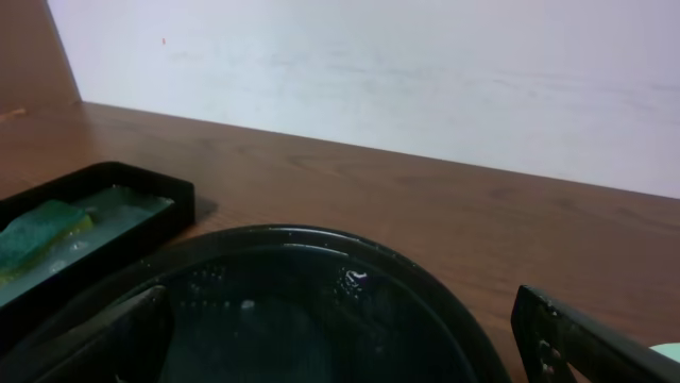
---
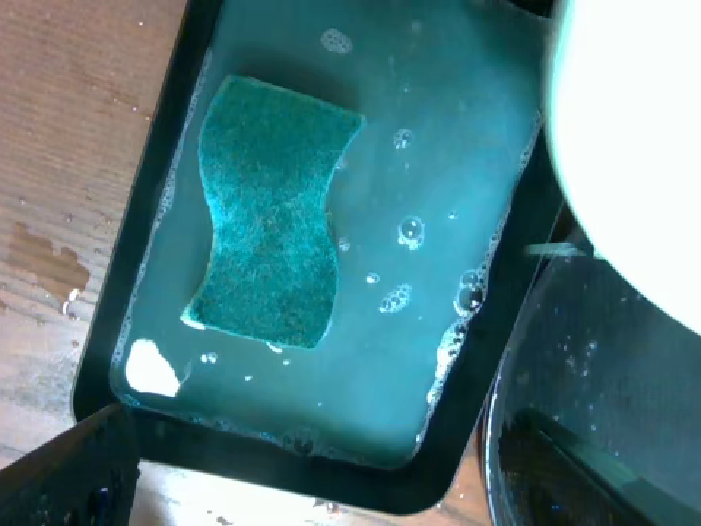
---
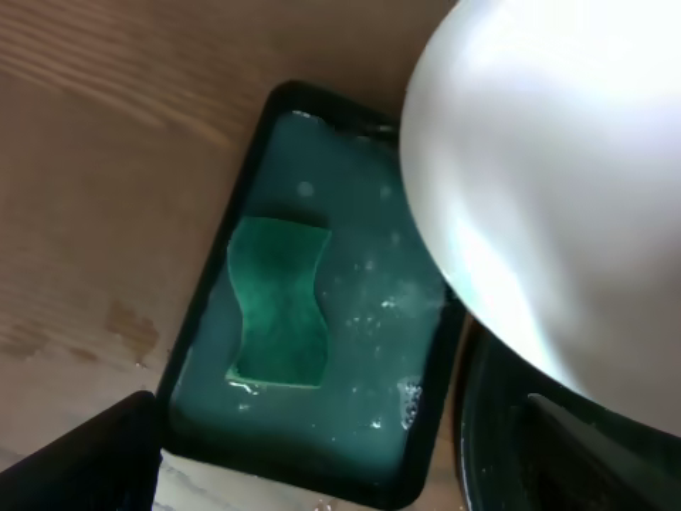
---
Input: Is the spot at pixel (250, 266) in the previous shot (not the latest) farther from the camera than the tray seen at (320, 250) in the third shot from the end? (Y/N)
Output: N.
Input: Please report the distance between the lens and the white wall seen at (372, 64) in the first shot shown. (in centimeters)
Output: 57.1
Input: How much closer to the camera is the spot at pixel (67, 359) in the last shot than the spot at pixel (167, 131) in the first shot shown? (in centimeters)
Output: 40.1
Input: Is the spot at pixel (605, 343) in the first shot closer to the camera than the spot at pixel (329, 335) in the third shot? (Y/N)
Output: Y.
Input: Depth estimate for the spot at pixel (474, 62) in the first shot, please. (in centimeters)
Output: 51.0
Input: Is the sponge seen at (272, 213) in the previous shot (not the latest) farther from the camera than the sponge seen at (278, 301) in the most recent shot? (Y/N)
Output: N.
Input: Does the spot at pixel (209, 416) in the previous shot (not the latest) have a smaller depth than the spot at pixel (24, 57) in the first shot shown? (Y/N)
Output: Y.
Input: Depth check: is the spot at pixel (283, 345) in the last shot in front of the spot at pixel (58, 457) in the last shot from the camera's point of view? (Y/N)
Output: N.
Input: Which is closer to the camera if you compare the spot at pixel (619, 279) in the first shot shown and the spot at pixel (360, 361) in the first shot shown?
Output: spot at pixel (360, 361) in the first shot shown
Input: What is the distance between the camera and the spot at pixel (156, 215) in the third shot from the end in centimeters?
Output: 37.2
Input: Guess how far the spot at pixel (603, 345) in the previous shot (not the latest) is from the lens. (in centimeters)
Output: 28.9
